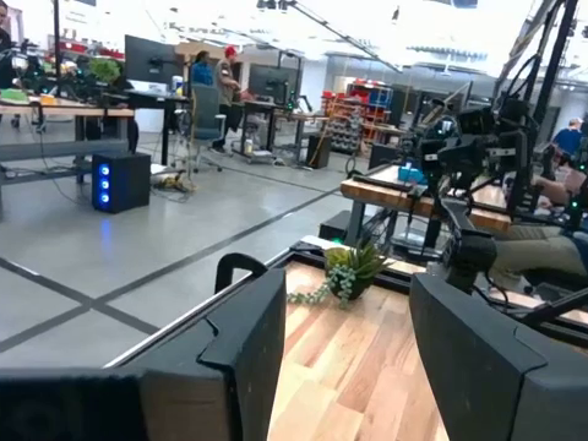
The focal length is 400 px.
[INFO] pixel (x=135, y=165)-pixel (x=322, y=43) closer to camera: Pixel (x=135, y=165)
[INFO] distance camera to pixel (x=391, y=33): 16.7 feet
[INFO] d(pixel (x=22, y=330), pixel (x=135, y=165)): 6.9 feet
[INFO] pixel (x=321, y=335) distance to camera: 2.2 feet
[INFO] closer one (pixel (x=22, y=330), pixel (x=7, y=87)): Pixel (x=22, y=330)
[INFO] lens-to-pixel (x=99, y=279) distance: 8.6 feet
